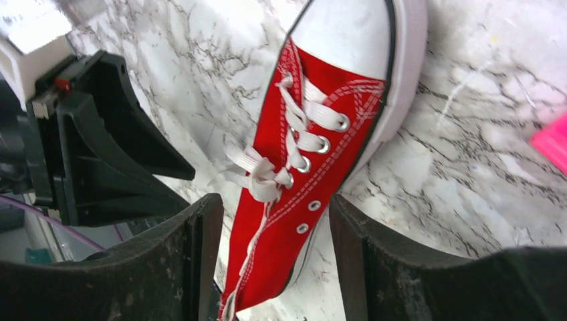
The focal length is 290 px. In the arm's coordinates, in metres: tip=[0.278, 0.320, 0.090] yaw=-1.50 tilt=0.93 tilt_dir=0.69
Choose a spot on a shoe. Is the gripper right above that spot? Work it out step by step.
Shoe: at (314, 181)
Spot straight below the gripper: (302, 189)
Gap right in the image ~ 0.006 m
Gap up in the image ~ 0.006 m
Image right, in the arm's axes = (cos(yaw), sin(yaw)) = (cos(-1.50), sin(-1.50)) = (0.071, -0.997)
Image up, in the arm's axes = (-sin(yaw), cos(yaw)) = (0.997, 0.071)
Move = gap right * image right + gap up * image up = 0.006 * (0.071, -0.997) + 0.006 * (0.997, 0.071) = (0.006, -0.006) m
Target = tip + move = (0.278, 0.320) + (0.006, -0.006) = (0.284, 0.314) m
Length of the move = sqrt(0.006**2 + (-0.006)**2) = 0.008 m
Lined up (within 0.02 m)? 0.008 < 0.02, so yes
